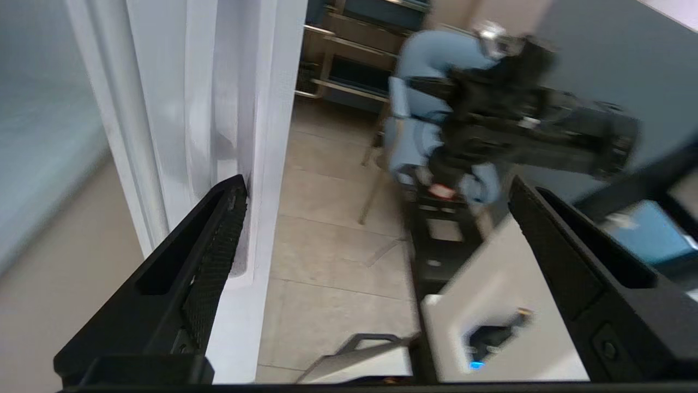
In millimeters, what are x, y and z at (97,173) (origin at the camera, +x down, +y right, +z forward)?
(-31, -297, 412)

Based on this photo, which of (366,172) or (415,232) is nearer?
(415,232)

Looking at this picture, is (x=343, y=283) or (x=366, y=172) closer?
(x=343, y=283)

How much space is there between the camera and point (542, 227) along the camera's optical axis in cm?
10.4

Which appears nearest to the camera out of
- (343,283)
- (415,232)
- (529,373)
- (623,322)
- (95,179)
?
(623,322)

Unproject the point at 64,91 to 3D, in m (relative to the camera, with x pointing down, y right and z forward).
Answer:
(-0.126, -0.334, 0.411)

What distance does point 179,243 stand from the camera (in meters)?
0.09

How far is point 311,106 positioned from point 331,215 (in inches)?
36.42

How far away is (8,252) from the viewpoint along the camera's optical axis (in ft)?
1.02

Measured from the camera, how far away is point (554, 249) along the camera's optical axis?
0.10m

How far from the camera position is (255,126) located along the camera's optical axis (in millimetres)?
106

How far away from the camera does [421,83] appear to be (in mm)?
531

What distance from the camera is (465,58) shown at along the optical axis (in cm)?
153.7

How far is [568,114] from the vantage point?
572 millimetres

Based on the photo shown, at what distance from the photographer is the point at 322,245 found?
1.58 meters

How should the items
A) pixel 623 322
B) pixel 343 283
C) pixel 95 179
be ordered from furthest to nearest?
pixel 343 283 > pixel 95 179 > pixel 623 322

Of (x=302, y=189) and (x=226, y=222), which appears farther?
(x=302, y=189)

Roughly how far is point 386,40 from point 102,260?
205.1 cm

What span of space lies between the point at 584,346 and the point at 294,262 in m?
1.44

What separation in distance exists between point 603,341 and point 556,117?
22.53 inches

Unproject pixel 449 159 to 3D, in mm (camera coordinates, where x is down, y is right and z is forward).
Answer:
(-71, 174, 624)

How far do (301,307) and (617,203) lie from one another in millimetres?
1188
